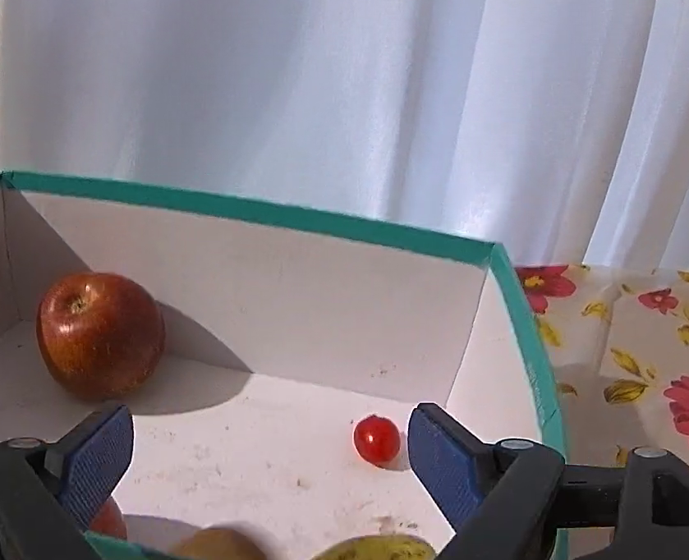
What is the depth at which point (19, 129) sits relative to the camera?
39.0 centimetres

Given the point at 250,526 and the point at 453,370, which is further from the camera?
the point at 453,370

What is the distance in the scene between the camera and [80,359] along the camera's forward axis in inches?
11.31

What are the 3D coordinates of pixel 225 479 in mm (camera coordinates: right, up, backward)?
(-56, -97, -284)

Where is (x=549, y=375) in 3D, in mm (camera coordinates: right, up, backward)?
(74, -34, -210)

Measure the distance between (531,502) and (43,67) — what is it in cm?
41.7

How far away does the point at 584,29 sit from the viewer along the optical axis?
0.398m

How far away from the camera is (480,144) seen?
0.456m

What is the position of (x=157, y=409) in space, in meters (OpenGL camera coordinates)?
(-0.101, -0.071, -0.318)

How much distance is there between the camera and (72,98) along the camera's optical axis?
39.5 centimetres

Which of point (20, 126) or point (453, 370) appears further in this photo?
point (20, 126)

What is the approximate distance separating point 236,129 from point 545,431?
1.071ft

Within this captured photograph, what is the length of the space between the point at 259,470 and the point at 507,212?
0.297m

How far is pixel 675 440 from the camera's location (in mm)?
350

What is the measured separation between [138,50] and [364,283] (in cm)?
23.2

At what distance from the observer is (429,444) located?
11.7 cm

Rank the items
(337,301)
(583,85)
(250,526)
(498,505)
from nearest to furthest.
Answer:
1. (498,505)
2. (250,526)
3. (337,301)
4. (583,85)

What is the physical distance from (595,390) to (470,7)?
0.913 feet

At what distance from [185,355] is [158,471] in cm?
9.1

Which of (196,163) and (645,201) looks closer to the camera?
(196,163)

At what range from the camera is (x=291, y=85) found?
0.425m

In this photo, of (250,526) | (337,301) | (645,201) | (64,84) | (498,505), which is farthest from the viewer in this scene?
(645,201)

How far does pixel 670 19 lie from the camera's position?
39.4cm
